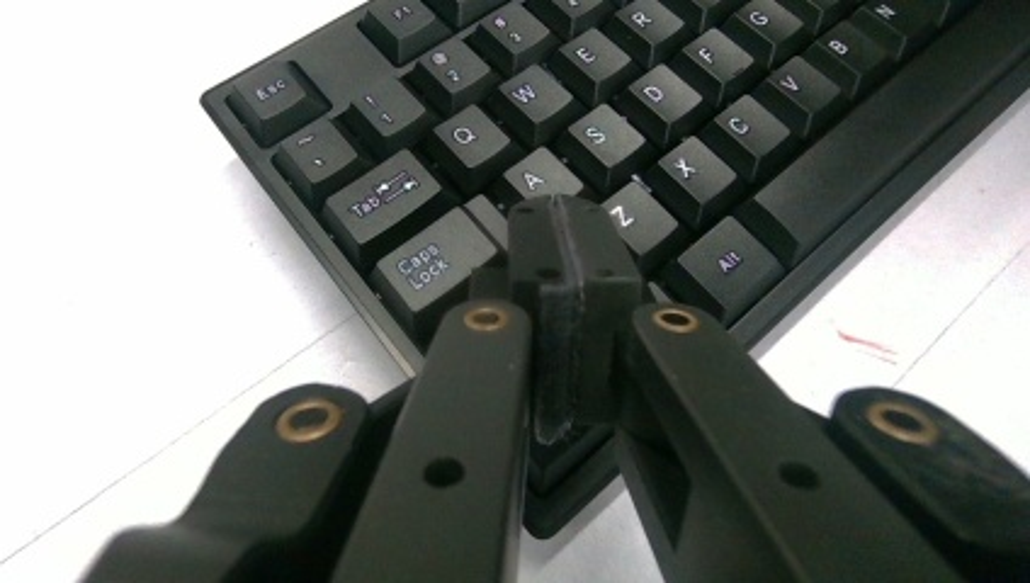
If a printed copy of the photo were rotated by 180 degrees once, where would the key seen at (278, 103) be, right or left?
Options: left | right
right
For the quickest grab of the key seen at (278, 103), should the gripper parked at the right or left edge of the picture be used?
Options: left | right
left
